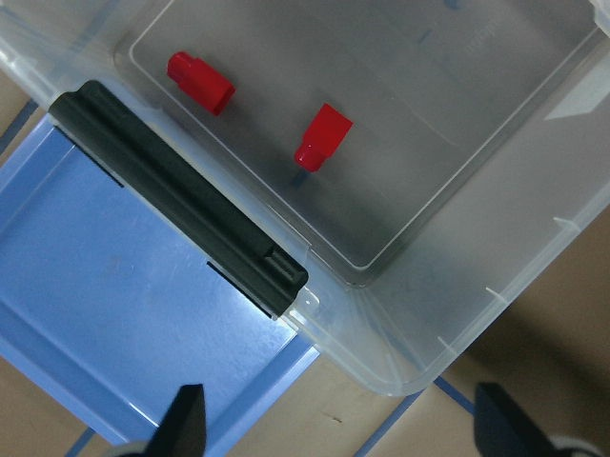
Q: The tray located at [114, 286] is on the left or the right of the end effector?
A: left
B: right
A: A
Q: How much more must the gripper move forward for its fingers to be level with the tray located at [114, 286]?
A: 15.3 centimeters
B: 49.5 centimeters
C: 8.5 centimeters
D: 27.5 centimeters
A: D
